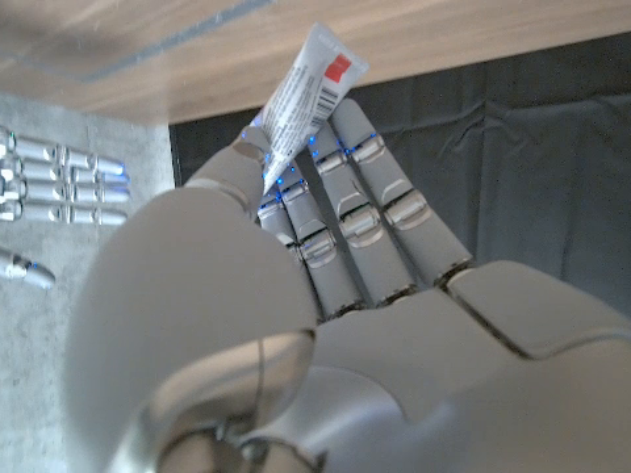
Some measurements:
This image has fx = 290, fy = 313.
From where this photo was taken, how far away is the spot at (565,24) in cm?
about 35.3 cm
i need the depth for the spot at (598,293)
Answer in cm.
about 39.4 cm
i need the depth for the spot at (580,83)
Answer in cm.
about 38.7 cm
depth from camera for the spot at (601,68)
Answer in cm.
about 37.6 cm
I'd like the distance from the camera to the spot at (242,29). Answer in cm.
about 36.4 cm
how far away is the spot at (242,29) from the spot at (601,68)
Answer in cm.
about 44.9 cm
